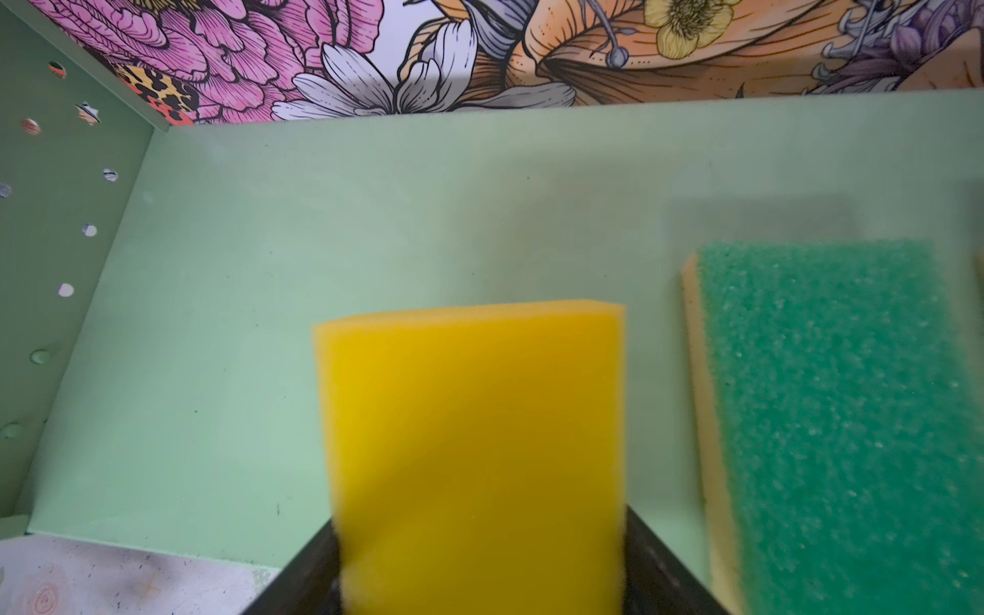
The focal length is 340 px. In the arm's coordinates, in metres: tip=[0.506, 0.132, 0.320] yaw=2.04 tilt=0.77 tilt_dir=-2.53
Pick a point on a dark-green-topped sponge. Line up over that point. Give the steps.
Dark-green-topped sponge: pixel (842, 419)
Going straight down, the gripper lands at: (490, 502)
Offset right in the picture ≈ 0.106 m
Offset up in the picture ≈ 0.025 m
Picture right, in the arm's axes = (cos(yaw), sin(yaw)) = (cos(2.04), sin(2.04)) = (-0.452, 0.892)
Picture up, in the arm's axes = (-sin(yaw), cos(yaw)) = (-0.892, -0.452)
Move = offset right · picture right + offset up · picture up = 0.106 · (-0.452, 0.892) + 0.025 · (-0.892, -0.452) = (-0.070, 0.083) m
Target = tip + move = (0.506, 0.132) + (-0.070, 0.083) = (0.436, 0.215) m
Length of the move = √((-0.070)² + 0.083²) = 0.109 m
Lined up before moving (within 0.02 m)? 0.109 ≥ 0.02, so no
